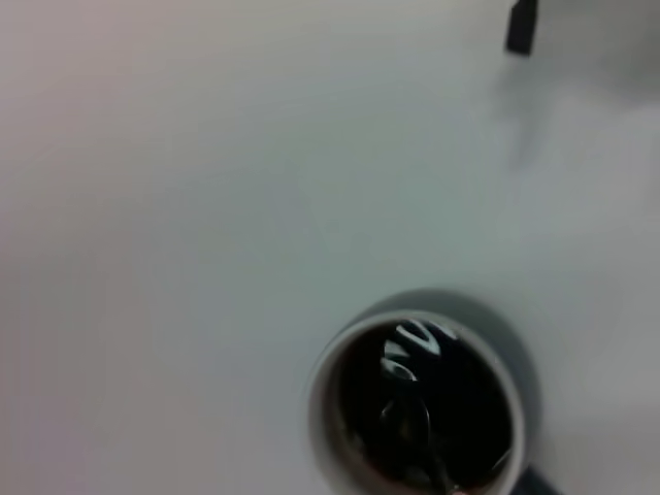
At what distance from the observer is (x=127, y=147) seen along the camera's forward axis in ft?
1.195

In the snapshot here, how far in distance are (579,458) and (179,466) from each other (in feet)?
0.669

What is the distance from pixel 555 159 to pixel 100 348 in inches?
10.44

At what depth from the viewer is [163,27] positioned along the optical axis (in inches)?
14.16

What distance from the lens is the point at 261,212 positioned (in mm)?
338

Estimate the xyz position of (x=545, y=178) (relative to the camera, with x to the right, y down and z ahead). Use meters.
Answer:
(0.104, -0.033, 0.295)

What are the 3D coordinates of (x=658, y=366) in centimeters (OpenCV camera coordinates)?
(14.7, 5.1, 27.8)

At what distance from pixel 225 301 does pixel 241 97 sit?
0.367 feet

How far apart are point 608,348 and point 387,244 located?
0.111 m

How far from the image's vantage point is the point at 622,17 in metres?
0.288

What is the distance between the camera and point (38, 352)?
1.234 ft

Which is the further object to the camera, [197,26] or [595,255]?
[197,26]

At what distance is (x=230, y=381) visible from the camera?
0.340 metres

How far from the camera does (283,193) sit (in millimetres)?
334

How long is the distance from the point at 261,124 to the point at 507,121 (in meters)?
0.127

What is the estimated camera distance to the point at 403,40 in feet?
1.046

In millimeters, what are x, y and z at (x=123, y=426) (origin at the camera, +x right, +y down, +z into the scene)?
(-113, 100, 358)

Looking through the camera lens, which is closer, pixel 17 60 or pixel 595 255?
pixel 595 255

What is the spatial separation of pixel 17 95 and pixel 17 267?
10.6 centimetres

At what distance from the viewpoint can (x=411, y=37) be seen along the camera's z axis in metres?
0.318
